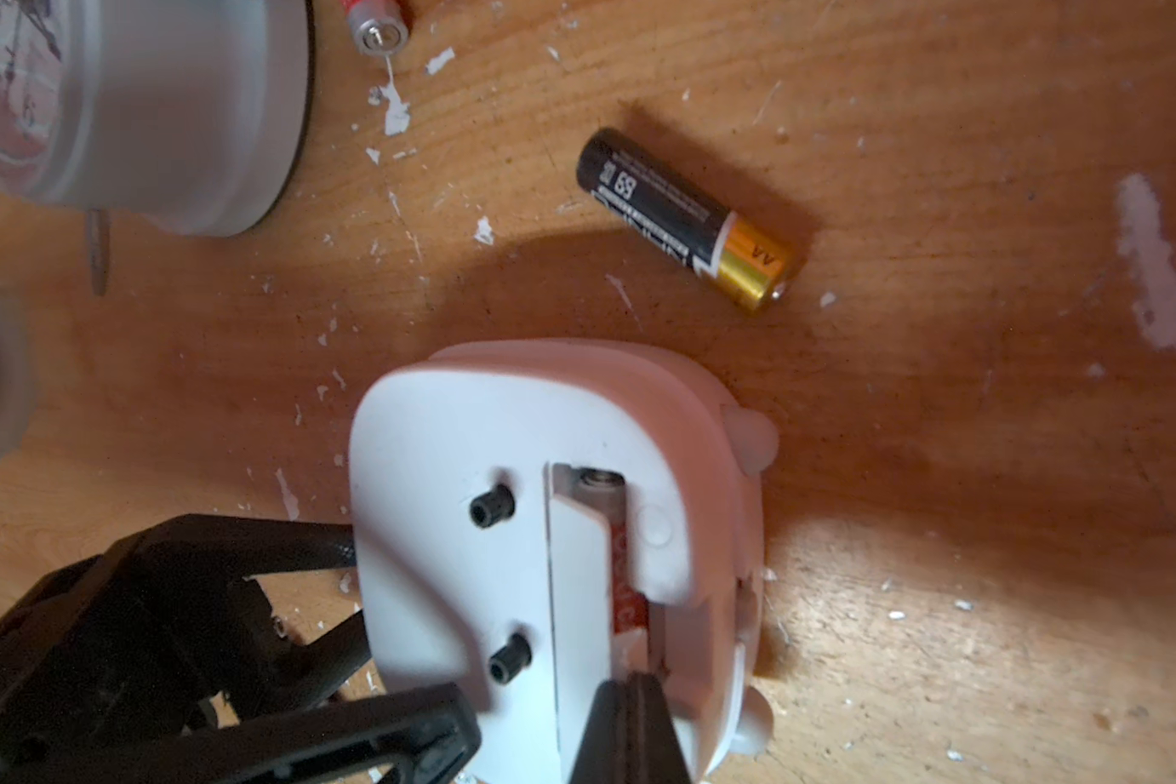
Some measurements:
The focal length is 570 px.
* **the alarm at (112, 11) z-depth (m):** 0.13
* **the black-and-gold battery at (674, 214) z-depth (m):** 0.11
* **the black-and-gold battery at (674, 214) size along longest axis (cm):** 5
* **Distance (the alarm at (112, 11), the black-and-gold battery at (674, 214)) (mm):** 142
